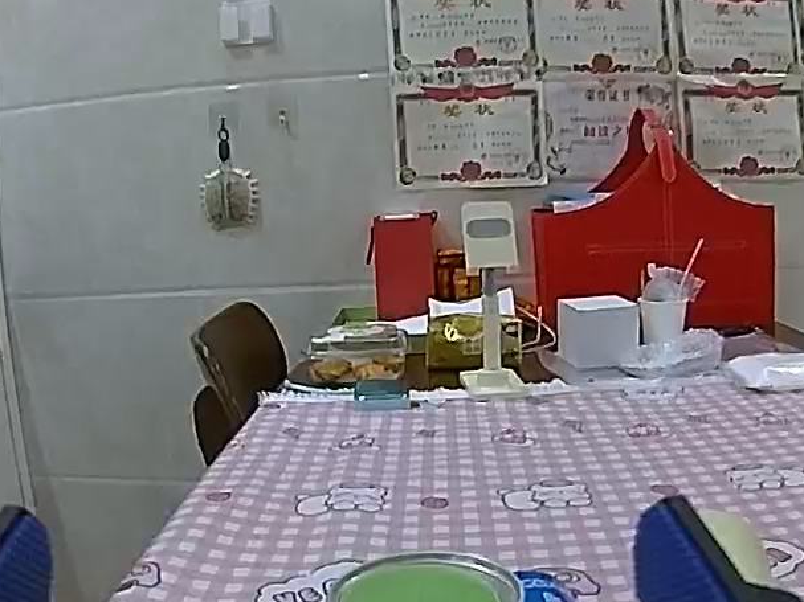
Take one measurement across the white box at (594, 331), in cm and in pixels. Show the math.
True size ≈ 11.3 cm
Opposite edges: (558, 333), (639, 330)
Apparent size = sqrt((639 - 558)^2 + (333 - 330)^2) = 81 px
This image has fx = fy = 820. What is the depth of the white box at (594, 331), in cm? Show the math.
Depth = focal length * true size / apparent size = 820 * 11.3 / 81 = 114.4 cm
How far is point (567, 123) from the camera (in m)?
1.440
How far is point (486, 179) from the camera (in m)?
1.471
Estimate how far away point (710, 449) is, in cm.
72.8
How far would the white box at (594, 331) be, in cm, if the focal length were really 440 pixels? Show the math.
Depth = focal length * true size / apparent size = 440 * 11.3 / 81 = 61.4 cm
